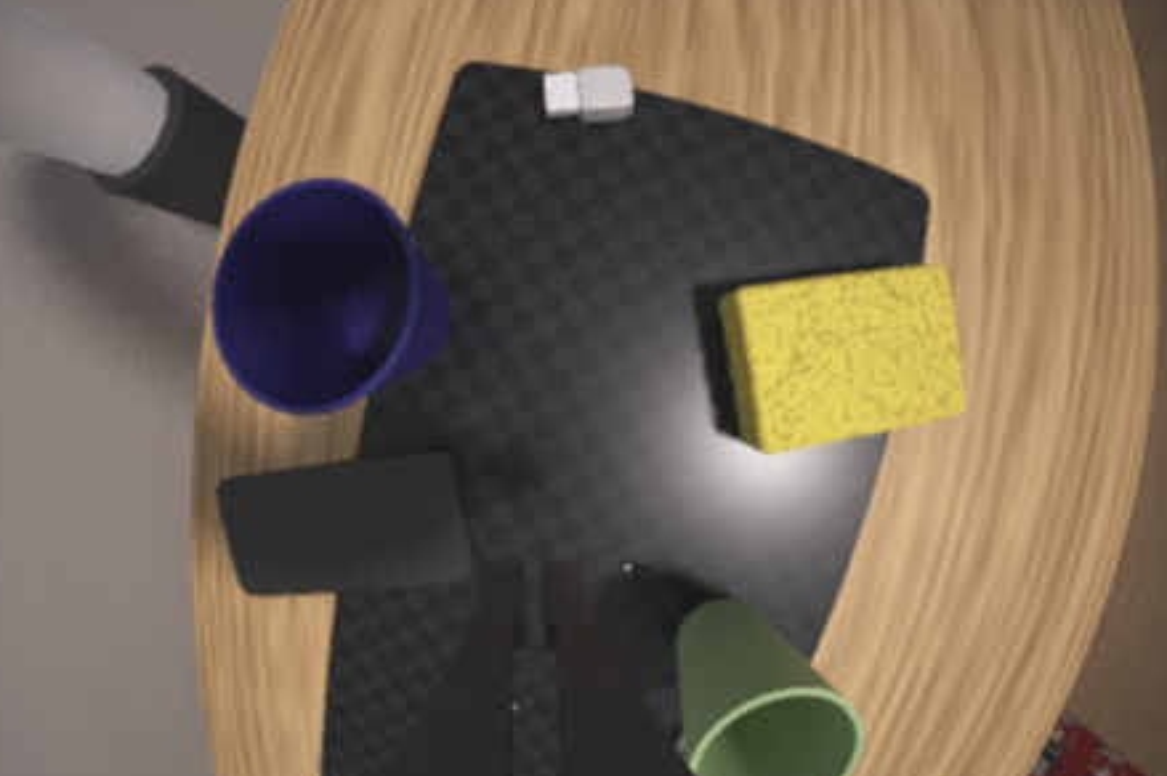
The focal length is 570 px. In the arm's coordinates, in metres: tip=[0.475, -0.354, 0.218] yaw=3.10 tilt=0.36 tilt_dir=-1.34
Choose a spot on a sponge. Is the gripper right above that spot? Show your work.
Sponge: at (841, 357)
Going straight down, the gripper lands at: (560, 468)
Error right in the picture: about 0.126 m
Error up in the picture: about 0.055 m
Picture right, in the arm's axes = (cos(yaw), sin(yaw)) = (cos(3.10), sin(3.10)) = (-0.999, 0.042)
Picture up, in the arm's axes = (-sin(yaw), cos(yaw)) = (-0.042, -0.999)
Move = error right * picture right + error up * picture up = 0.126 * (-0.999, 0.042) + 0.055 * (-0.042, -0.999) = (-0.128, -0.050) m
Target = tip + move = (0.475, -0.354) + (-0.128, -0.050) = (0.347, -0.404) m
Distance to move = sqrt((-0.128)^2 + (-0.050)^2) = 0.137 m
Lined up (within 0.02 m)? 0.137 >= 0.02, so no
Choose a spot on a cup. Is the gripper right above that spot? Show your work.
Cup: at (322, 298)
Going straight down, the gripper lands at: (560, 468)
Error right in the picture: about -0.114 m
Error up in the picture: about 0.084 m
Picture right, in the arm's axes = (cos(yaw), sin(yaw)) = (cos(3.10), sin(3.10)) = (-0.999, 0.042)
Picture up, in the arm's axes = (-sin(yaw), cos(yaw)) = (-0.042, -0.999)
Move = error right * picture right + error up * picture up = -0.114 * (-0.999, 0.042) + 0.084 * (-0.042, -0.999) = (0.110, -0.089) m
Target = tip + move = (0.475, -0.354) + (0.110, -0.089) = (0.585, -0.443) m
Distance to move = sqrt(0.110^2 + (-0.089)^2) = 0.141 m
Lined up (within 0.02 m)? 0.141 >= 0.02, so no
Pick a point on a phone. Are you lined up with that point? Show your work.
Phone: at (349, 524)
Going straight down, the gripper lands at: (560, 468)
Error right in the picture: about -0.110 m
Error up in the picture: about -0.031 m
Picture right, in the arm's axes = (cos(yaw), sin(yaw)) = (cos(3.10), sin(3.10)) = (-0.999, 0.042)
Picture up, in the arm's axes = (-sin(yaw), cos(yaw)) = (-0.042, -0.999)
Move = error right * picture right + error up * picture up = -0.110 * (-0.999, 0.042) + (-0.031) * (-0.042, -0.999) = (0.111, 0.026) m
Target = tip + move = (0.475, -0.354) + (0.111, 0.026) = (0.586, -0.328) m
Distance to move = sqrt(0.111^2 + 0.026^2) = 0.114 m
Lined up (within 0.02 m)? 0.114 >= 0.02, so no
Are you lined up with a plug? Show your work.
Plug: at (591, 94)
Going straight down, the gripper lands at: (560, 468)
Error right in the picture: about 0.016 m
Error up in the picture: about 0.185 m
Picture right, in the arm's axes = (cos(yaw), sin(yaw)) = (cos(3.10), sin(3.10)) = (-0.999, 0.042)
Picture up, in the arm's axes = (-sin(yaw), cos(yaw)) = (-0.042, -0.999)
Move = error right * picture right + error up * picture up = 0.016 * (-0.999, 0.042) + 0.185 * (-0.042, -0.999) = (-0.024, -0.184) m
Target = tip + move = (0.475, -0.354) + (-0.024, -0.184) = (0.451, -0.538) m
Distance to move = sqrt((-0.024)^2 + (-0.184)^2) = 0.186 m
Lined up (within 0.02 m)? 0.186 >= 0.02, so no
